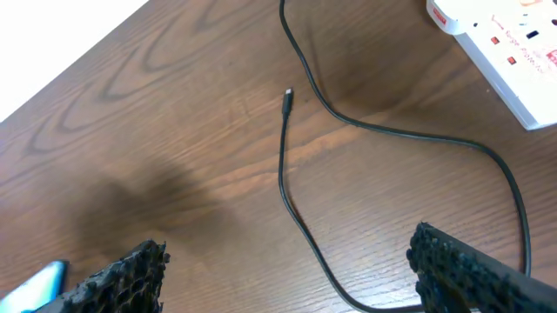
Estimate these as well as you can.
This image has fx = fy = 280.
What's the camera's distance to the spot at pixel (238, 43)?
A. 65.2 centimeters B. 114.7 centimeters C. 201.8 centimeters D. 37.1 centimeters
D. 37.1 centimeters
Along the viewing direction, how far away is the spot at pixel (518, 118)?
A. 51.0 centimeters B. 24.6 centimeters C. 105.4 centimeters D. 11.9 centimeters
B. 24.6 centimeters
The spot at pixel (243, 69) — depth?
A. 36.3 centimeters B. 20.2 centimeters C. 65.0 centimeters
A. 36.3 centimeters
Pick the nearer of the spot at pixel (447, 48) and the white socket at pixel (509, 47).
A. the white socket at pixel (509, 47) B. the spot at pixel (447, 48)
A. the white socket at pixel (509, 47)
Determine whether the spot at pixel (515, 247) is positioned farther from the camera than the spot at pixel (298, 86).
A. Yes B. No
B. No
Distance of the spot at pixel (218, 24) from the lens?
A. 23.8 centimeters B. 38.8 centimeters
B. 38.8 centimeters
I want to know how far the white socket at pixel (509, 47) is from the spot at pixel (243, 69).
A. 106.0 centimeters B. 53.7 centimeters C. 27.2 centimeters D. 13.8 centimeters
C. 27.2 centimeters
